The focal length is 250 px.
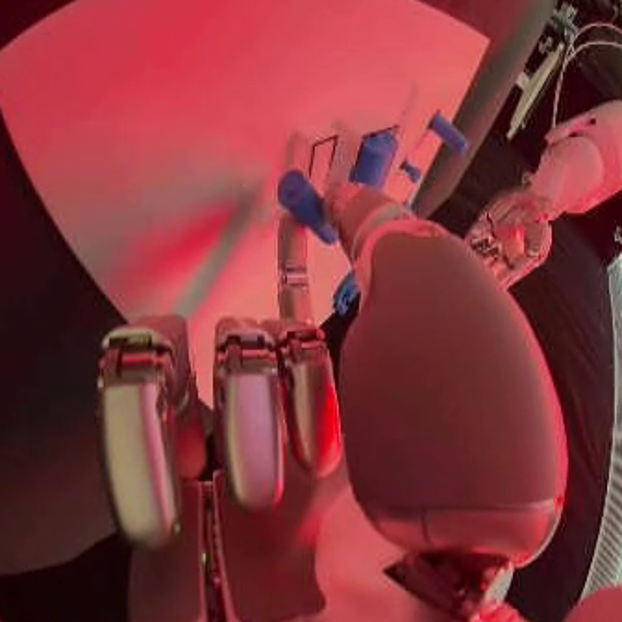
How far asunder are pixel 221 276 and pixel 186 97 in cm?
9.5

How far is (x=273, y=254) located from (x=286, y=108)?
0.301 feet

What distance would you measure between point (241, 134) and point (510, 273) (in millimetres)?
387

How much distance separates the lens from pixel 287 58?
8.8 cm

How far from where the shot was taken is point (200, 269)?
0.139 m

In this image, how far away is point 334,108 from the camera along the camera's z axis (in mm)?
126

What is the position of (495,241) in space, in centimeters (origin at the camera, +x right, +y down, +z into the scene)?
(28.6, -8.5, 31.3)

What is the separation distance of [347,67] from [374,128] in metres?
0.036

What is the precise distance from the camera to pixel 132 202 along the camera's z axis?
85 mm

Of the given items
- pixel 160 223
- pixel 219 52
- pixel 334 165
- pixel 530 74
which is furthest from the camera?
pixel 530 74

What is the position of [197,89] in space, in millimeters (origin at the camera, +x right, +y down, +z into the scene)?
(-45, -66, 75)

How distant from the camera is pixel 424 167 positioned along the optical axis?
30.2 centimetres

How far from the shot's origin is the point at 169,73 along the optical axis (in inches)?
2.51

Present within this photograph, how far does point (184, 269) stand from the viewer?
12.9 cm

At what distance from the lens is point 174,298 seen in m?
0.137

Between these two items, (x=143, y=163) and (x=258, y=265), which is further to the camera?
(x=258, y=265)

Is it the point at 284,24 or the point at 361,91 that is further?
the point at 361,91

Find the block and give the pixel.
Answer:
(374, 158)
